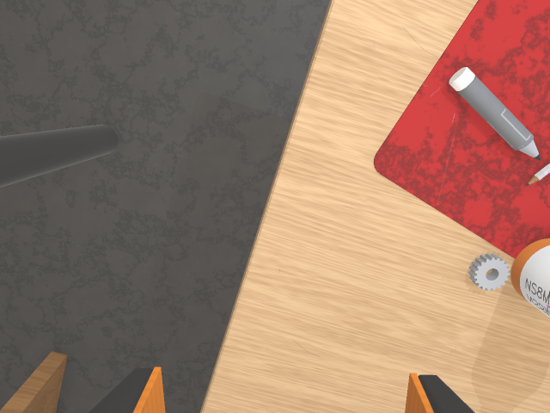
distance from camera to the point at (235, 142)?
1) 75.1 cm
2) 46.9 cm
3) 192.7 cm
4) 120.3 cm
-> 4
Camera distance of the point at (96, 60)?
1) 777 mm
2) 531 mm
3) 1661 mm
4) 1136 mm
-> 4
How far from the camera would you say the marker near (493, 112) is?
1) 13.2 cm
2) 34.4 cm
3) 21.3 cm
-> 2
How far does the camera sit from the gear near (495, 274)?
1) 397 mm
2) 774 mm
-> 1
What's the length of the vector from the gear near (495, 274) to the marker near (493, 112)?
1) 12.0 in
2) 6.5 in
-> 2
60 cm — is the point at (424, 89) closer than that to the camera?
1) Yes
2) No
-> 1
